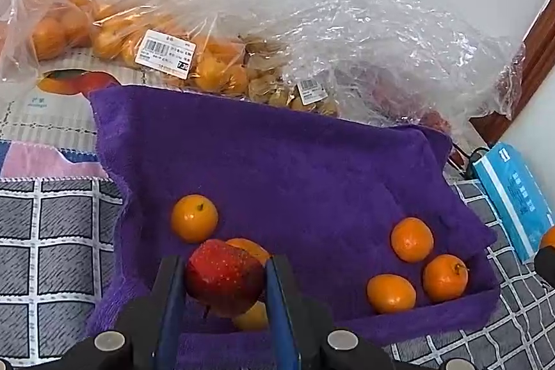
Input: Which is smaller in real life, the small glossy tangerines at pixel column 412, row 239 or the dimpled red fruit at pixel column 223, row 277?
Output: the dimpled red fruit
Input: depth relative to the camera, the dimpled red fruit at pixel column 223, row 277 vs the plush purple towel tray at pixel column 294, row 157: farther or closer?
Output: closer
Input: What depth direction, closer to the camera or farther from it, takes the small glossy tangerines at pixel column 412, row 239 to the dimpled red fruit at pixel column 223, row 277?
Output: closer
Input: Using the small glossy tangerines at pixel column 412, row 239 as the anchor, say whether the plush purple towel tray at pixel column 294, row 157 is right or left of it in the image.
Output: left
Input: Would a person carrying the dimpled red fruit at pixel column 223, row 277 over to the small glossy tangerines at pixel column 412, row 239 have to move it toward the right or the left side of the photo?
Output: right
Input: With respect to the picture, does the plush purple towel tray at pixel column 294, row 157 head down or up to reach the small glossy tangerines at pixel column 412, row 239?
Output: down
Input: Does the plush purple towel tray at pixel column 294, row 157 need to move down or up in the image so that it reaches the dimpled red fruit at pixel column 223, row 277?
Output: down
